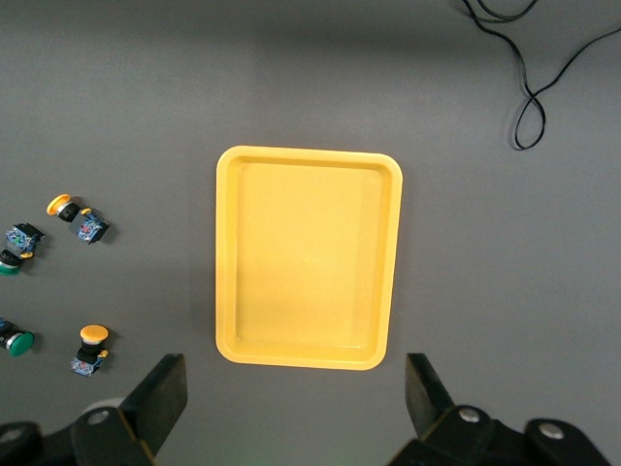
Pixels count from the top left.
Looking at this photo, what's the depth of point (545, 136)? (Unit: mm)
From the viewpoint of this photo, point (545, 136) is 543 millimeters away.
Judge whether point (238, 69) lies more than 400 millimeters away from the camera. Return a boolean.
True
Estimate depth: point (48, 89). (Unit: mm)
From where the picture was taken, point (48, 89) is about 554 millimeters away.
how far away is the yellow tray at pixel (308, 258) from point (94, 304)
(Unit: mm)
A straight line from point (94, 304) to the yellow tray at pixel (308, 258) would be 361 millimeters long.
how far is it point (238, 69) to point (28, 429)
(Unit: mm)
The distance of point (238, 69) from point (28, 429) is about 526 millimeters.
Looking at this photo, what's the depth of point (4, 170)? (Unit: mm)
The camera is separated from point (4, 170) by 577 millimeters.
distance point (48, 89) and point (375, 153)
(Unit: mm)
A string stretched from point (48, 89) to point (375, 153) would measure 495 millimeters.
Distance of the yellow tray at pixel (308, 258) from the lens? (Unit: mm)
The camera sees the yellow tray at pixel (308, 258) at a depth of 583 millimeters.
